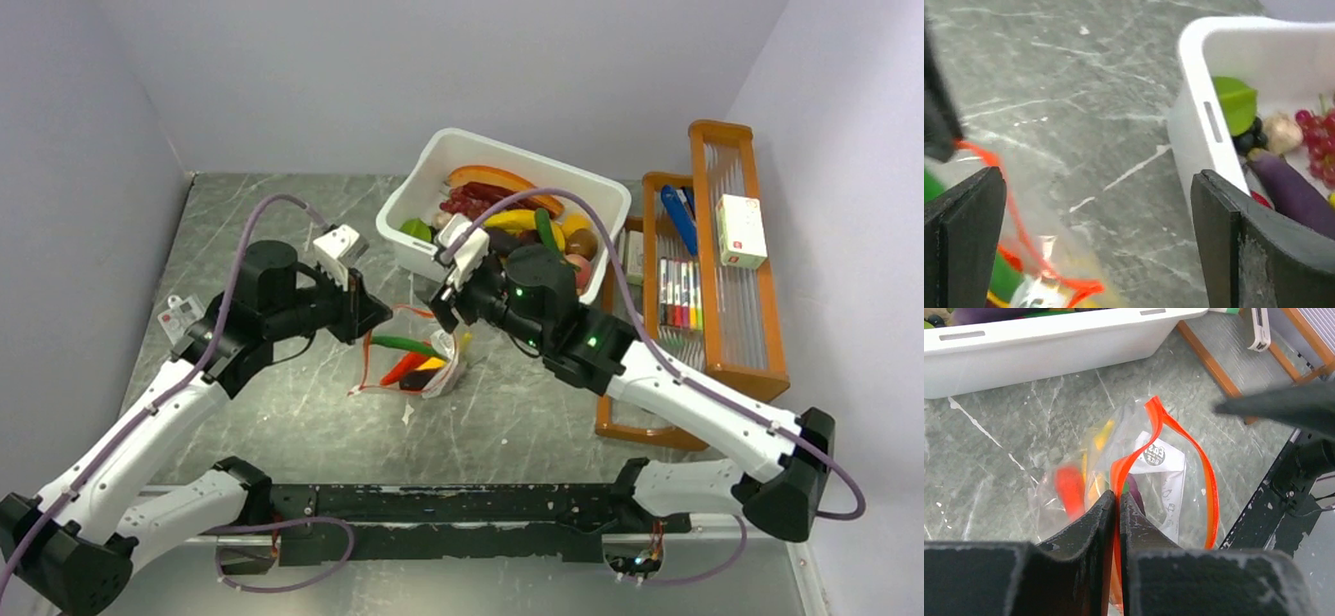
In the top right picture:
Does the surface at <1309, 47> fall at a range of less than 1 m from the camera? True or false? true
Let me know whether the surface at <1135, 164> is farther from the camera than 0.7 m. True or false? false
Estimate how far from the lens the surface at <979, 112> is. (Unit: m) approx. 0.480 m
